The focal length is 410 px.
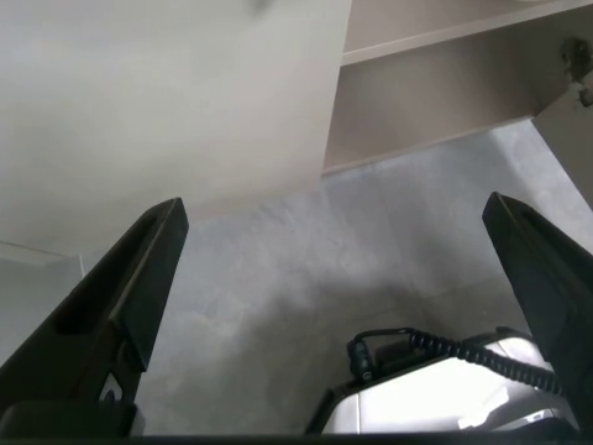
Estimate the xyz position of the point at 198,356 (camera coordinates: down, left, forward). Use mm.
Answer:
(229, 167, 690)

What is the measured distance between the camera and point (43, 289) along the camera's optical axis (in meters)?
0.596

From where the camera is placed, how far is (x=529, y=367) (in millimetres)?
446

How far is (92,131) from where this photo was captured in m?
0.310

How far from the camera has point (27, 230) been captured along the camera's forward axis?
18.07 inches

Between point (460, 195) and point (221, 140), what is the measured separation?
1.721 ft

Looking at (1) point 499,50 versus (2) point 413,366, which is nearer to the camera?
(2) point 413,366

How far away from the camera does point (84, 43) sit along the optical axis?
226mm

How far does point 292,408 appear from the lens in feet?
2.211

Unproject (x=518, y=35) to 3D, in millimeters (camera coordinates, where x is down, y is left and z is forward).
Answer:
(-290, -344, 613)

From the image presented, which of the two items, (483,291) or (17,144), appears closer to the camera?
(17,144)

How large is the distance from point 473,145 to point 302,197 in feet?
1.143

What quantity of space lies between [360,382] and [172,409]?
0.366 metres

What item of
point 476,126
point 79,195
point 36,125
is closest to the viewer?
point 36,125

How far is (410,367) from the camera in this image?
464mm

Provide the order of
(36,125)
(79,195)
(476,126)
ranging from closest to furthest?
(36,125) < (79,195) < (476,126)

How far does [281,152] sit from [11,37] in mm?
288

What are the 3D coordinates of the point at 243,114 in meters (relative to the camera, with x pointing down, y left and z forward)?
(-0.095, 0.046, 0.358)

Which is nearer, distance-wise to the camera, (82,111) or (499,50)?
(82,111)

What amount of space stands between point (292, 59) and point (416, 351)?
0.360m

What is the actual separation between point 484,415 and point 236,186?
0.416 meters

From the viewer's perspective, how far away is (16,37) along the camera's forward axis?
0.679ft

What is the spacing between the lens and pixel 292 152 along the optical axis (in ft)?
1.561
